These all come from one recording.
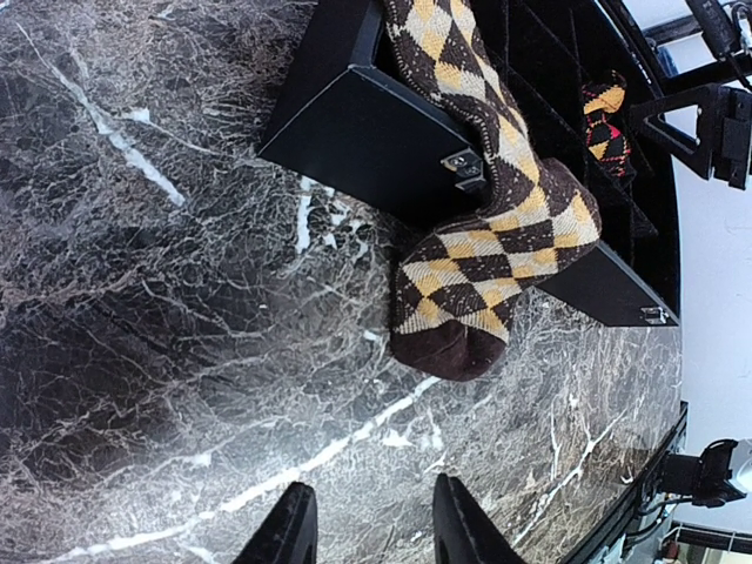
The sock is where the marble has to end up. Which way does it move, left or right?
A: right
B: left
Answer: A
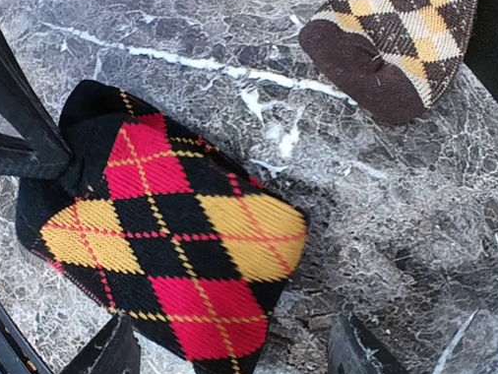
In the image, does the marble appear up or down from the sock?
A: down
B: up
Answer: A
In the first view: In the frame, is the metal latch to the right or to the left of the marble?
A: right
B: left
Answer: A
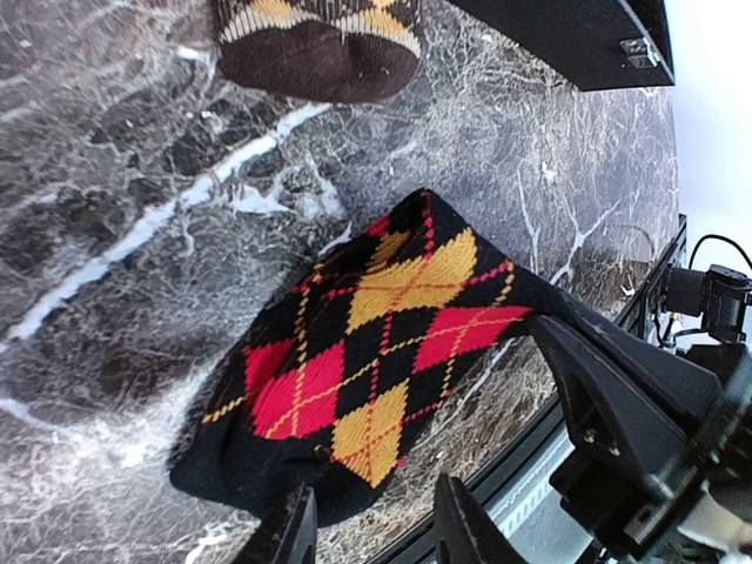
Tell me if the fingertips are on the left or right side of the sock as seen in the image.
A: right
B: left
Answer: A
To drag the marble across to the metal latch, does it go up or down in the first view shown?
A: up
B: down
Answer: A
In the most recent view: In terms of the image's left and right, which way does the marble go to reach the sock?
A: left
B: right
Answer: B
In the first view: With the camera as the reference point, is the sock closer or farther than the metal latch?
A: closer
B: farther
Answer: B
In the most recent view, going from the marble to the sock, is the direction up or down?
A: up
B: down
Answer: A
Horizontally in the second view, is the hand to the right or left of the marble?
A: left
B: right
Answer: A
